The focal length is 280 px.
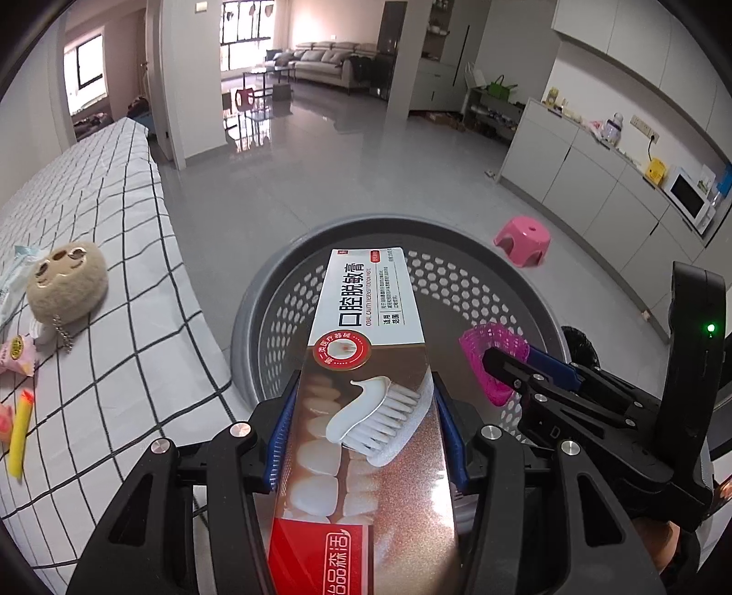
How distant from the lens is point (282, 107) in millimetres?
2658

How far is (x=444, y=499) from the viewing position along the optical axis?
0.063 m

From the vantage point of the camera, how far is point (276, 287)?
20.0 centimetres

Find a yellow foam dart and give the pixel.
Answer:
(21, 430)

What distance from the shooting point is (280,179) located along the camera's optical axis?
156.9 centimetres

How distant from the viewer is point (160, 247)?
164mm

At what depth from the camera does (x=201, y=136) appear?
5.101ft

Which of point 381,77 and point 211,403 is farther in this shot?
point 381,77

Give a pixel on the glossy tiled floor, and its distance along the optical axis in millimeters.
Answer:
(366, 174), 1711 millimeters

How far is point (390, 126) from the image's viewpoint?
246.1cm

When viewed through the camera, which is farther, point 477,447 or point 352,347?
point 352,347

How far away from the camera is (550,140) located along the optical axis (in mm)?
1412

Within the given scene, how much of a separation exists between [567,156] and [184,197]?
256.5 centimetres

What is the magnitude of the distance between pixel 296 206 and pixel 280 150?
0.835 metres

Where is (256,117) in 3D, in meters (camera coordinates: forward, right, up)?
(2.377, -1.195, 2.059)

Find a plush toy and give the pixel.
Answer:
(67, 284)

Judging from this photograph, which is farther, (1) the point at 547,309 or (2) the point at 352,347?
(1) the point at 547,309

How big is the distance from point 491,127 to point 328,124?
6.790 ft

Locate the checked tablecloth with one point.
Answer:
[115,220]

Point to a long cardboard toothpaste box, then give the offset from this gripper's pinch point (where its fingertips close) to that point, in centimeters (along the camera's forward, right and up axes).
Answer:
(366, 366), offset (-2.3, 0.0, 1.1)

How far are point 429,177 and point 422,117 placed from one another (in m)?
1.768

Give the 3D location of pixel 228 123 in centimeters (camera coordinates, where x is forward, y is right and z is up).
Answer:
(221.4, -143.2, 190.7)
